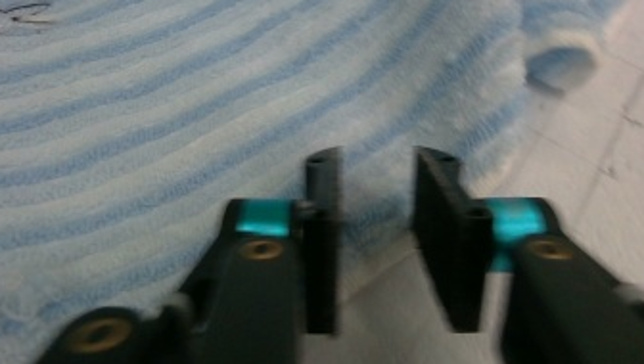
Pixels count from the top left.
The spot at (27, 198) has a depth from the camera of 10 centimeters.
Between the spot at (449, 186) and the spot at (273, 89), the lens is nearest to the spot at (449, 186).
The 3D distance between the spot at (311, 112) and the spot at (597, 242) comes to 8 centimeters.
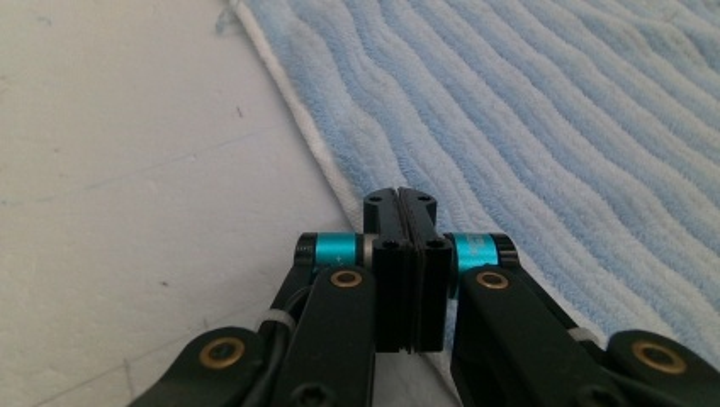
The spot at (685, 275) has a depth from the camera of 12 centimeters.
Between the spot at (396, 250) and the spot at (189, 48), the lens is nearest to the spot at (396, 250).
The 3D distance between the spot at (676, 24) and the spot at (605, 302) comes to 18 centimeters.
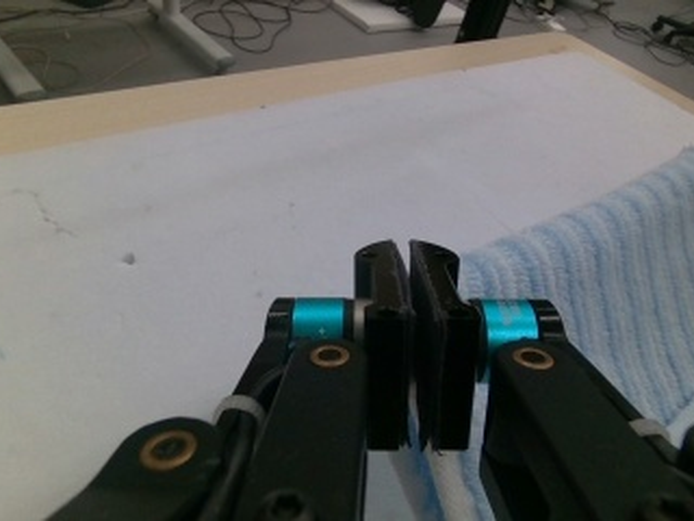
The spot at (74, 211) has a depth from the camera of 22 centimeters.
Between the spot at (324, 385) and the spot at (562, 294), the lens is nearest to the spot at (324, 385).
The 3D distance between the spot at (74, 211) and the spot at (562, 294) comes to 22 centimeters.
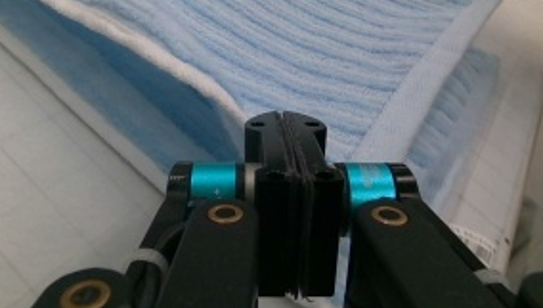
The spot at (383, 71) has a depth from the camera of 23 centimeters.
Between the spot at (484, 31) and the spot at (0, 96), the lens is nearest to the spot at (0, 96).
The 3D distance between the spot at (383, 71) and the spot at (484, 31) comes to 17 centimeters.
